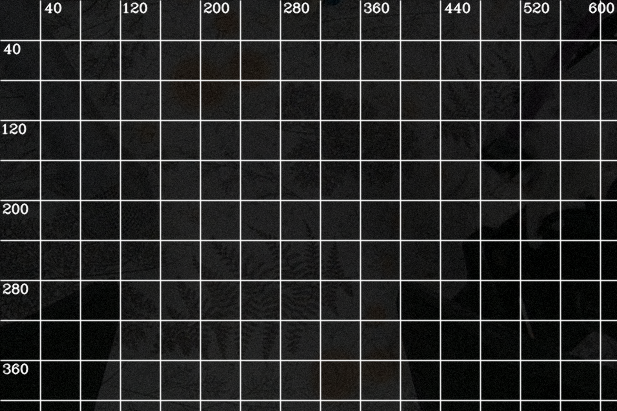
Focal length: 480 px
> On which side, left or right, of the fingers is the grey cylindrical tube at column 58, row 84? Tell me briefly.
The grey cylindrical tube at column 58, row 84? left.
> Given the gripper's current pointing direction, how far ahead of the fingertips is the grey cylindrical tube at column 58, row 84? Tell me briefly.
About 0.163 meters.
